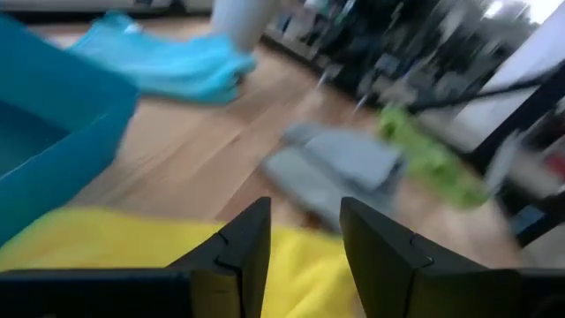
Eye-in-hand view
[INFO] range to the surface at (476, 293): 4.3 cm
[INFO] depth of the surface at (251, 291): 7.0 cm
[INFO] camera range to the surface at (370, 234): 7.9 cm
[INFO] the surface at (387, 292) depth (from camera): 7.0 cm
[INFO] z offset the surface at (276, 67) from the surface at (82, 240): 44.7 cm
